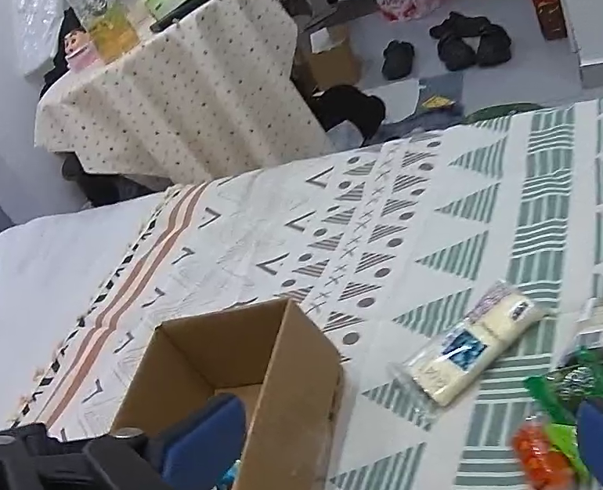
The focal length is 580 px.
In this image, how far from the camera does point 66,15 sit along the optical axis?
1.752 metres

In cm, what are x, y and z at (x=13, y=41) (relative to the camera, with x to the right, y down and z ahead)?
(-100.3, -67.7, 172.9)

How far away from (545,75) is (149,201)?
49.74 inches

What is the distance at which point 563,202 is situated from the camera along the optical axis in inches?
20.90

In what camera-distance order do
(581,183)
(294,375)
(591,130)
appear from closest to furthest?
1. (294,375)
2. (581,183)
3. (591,130)

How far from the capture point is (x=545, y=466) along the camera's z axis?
0.316 metres

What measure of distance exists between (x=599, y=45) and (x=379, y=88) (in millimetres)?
855

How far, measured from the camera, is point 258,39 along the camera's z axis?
1.082 m

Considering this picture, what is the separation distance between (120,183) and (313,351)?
4.460 feet

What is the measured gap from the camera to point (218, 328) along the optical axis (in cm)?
49.5

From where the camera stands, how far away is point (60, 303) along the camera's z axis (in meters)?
0.928

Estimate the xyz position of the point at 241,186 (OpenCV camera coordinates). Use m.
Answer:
(-0.093, -0.089, 0.897)

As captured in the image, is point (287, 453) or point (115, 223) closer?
point (287, 453)

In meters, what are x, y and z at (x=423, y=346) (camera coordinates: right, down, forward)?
(0.093, 0.078, 0.441)

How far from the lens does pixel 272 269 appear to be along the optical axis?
0.704m

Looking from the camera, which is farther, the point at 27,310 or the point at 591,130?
the point at 27,310

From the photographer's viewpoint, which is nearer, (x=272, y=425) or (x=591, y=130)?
(x=272, y=425)

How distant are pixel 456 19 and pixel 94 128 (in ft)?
5.057

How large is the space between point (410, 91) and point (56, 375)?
5.141 feet

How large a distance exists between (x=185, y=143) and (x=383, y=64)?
126.3 centimetres

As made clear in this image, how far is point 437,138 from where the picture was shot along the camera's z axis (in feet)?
2.440

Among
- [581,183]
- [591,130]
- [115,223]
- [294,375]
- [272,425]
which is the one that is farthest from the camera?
[115,223]

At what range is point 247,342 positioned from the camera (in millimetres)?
495
